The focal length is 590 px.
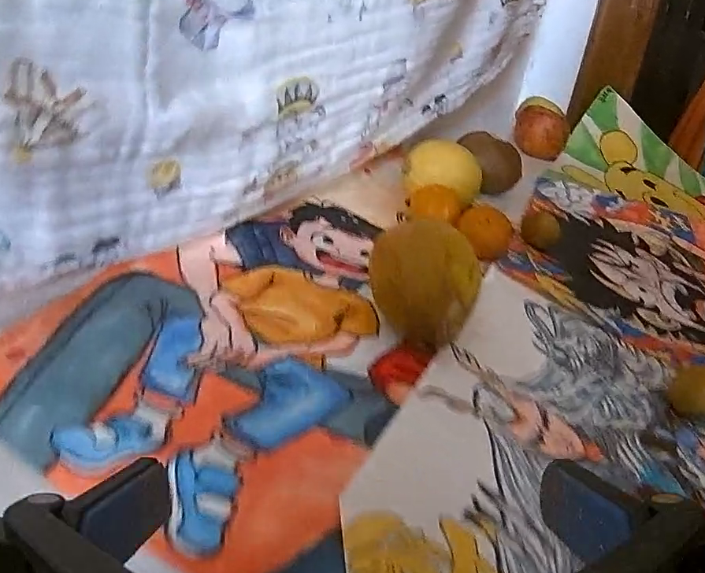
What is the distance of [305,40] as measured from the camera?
25.2cm

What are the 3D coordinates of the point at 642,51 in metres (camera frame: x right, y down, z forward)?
(0.361, -0.300, 0.627)

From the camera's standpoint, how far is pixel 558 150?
2.055 feet

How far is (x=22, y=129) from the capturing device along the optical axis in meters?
0.157

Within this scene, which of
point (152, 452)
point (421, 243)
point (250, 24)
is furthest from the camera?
point (421, 243)

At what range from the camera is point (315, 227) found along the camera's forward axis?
0.352 meters

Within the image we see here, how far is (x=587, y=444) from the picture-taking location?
23.3cm

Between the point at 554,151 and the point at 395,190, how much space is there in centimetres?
28.9

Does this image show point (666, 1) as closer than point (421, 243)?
No

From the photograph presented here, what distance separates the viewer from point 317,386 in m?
0.233

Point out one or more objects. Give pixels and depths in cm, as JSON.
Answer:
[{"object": "white cartoon-print cloth", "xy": [75, 12], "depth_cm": 15.4}, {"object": "large brownish-yellow fruit", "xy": [425, 280], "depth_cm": 25.4}]

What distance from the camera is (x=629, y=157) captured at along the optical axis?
0.656 m

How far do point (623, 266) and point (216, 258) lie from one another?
30.6 centimetres

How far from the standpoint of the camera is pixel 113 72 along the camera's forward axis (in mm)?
176

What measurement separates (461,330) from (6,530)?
0.731 feet

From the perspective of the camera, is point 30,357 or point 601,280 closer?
point 30,357

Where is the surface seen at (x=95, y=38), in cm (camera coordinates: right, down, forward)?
(-8.3, -8.1, 16.4)

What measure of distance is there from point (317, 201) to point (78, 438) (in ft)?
0.753
